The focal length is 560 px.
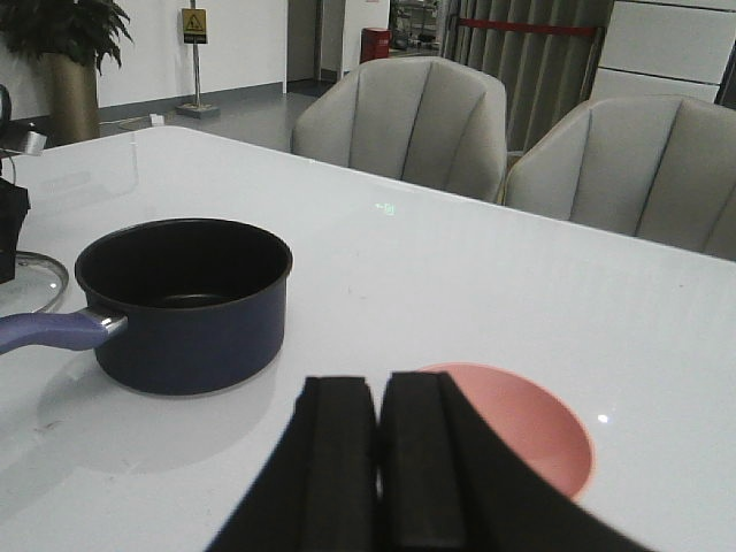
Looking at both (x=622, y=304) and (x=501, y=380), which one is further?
(x=622, y=304)

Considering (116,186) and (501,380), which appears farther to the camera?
(116,186)

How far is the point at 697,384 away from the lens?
52.4 centimetres

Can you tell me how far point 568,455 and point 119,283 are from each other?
39.6 cm

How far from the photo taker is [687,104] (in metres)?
1.06

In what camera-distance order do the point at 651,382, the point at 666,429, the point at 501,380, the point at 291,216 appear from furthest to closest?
the point at 291,216, the point at 651,382, the point at 666,429, the point at 501,380

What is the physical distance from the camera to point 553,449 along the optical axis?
378mm

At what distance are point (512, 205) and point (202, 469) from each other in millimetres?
839

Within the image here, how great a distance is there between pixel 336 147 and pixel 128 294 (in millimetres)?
817

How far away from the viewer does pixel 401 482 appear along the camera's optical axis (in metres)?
0.08

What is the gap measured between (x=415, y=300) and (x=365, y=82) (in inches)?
30.81

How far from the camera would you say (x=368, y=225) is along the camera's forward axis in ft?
2.61

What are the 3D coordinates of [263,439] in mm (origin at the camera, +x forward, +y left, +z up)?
(415, 74, -129)

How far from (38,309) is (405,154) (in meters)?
0.89

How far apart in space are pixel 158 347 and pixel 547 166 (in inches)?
33.98

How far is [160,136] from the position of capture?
110.4cm

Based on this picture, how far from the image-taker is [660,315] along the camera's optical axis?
2.079 feet

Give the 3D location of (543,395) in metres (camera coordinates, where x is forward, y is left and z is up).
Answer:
(0.397, -0.125, -0.092)

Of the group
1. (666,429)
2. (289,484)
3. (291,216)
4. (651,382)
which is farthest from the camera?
(291,216)

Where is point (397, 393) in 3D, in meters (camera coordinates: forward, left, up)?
(0.105, -0.006, -0.024)

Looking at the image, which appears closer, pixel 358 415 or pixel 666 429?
pixel 358 415

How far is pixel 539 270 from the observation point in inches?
28.02

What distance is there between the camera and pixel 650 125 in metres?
1.07
